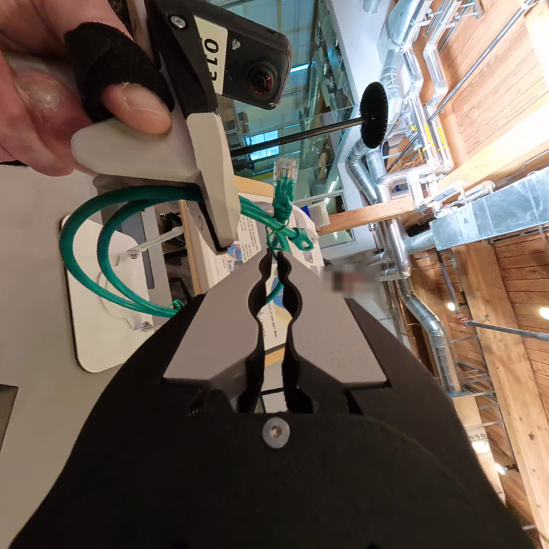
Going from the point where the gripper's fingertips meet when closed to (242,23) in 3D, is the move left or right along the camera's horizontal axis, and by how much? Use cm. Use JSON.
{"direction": "left", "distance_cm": 2.2}

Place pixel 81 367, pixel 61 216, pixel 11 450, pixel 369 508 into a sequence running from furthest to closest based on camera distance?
pixel 61 216 → pixel 81 367 → pixel 11 450 → pixel 369 508

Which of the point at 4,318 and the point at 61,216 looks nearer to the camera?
the point at 4,318

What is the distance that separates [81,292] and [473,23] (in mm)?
4006

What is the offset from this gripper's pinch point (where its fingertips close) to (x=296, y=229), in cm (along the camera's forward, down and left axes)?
(-0.2, -1.5, -1.4)

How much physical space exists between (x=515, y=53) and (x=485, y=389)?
3.832 meters

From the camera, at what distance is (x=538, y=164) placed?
1859 mm

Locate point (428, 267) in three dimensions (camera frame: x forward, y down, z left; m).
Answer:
(3.829, -0.116, -2.555)

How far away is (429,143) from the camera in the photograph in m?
2.487

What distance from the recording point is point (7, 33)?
9.0 centimetres

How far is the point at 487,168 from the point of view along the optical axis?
6.397 ft

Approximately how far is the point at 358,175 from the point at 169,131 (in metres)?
4.019

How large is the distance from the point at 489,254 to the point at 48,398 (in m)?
3.658

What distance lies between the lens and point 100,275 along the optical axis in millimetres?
352

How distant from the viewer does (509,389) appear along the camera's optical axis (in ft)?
8.324

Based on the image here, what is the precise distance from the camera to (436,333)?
2.905m

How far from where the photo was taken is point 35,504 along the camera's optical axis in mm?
217

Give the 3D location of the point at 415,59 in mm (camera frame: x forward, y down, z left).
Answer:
(2434, -2267, -1488)

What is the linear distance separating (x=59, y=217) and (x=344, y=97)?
16.375ft

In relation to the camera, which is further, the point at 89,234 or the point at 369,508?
the point at 89,234

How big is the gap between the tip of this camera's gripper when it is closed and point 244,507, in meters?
0.125

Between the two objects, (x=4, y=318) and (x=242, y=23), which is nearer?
(x=242, y=23)

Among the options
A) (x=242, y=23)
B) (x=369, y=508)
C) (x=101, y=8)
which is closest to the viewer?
(x=369, y=508)

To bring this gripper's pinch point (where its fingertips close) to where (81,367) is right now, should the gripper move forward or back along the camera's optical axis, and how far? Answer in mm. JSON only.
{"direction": "forward", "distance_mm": 141}

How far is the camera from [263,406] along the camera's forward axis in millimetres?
3967

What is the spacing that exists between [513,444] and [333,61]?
19.680 feet

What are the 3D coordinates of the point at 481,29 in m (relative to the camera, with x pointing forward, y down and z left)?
(2.275, -2.422, -2.046)
